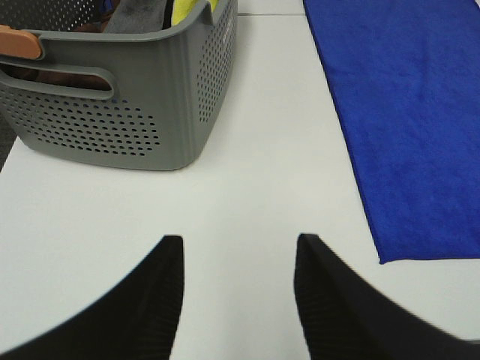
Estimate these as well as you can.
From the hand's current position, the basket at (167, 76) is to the left.
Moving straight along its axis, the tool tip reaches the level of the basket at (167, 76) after 24 centimeters.
